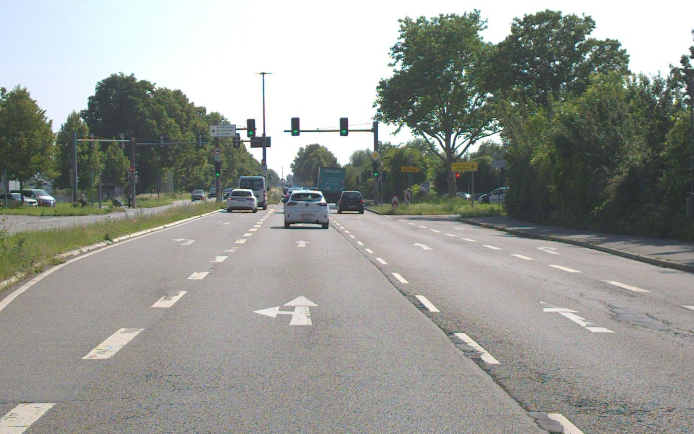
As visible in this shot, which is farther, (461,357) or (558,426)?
(461,357)

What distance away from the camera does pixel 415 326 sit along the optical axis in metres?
17.8

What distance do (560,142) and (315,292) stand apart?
45.0 metres

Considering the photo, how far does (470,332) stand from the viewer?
17.2m

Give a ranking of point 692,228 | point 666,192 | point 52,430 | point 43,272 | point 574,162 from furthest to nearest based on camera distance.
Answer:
point 574,162 > point 666,192 > point 692,228 > point 43,272 > point 52,430

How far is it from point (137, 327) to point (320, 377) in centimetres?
472

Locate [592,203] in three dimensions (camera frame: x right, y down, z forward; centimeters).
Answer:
(965, -53, 6275)

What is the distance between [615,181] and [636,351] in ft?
136

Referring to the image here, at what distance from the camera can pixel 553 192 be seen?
70914mm

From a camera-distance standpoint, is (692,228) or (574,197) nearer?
(692,228)

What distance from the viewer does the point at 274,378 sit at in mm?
13101

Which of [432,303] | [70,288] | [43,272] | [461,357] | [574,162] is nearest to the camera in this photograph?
[461,357]

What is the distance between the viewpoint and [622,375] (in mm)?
13733

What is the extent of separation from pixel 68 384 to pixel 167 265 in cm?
1628

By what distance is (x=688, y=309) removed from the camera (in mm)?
21082

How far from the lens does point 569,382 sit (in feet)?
43.2

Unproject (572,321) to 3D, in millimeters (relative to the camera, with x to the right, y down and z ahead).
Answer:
(2664, 1222, 18880)

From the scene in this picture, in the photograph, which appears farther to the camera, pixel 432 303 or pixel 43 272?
pixel 43 272

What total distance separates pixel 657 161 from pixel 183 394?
41795 mm

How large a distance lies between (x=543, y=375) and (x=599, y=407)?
6.38 feet

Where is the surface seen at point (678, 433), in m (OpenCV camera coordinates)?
(2.17, 1.41, 10.49)

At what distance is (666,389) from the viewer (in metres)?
12.8

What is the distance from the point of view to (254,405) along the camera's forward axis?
11.6m
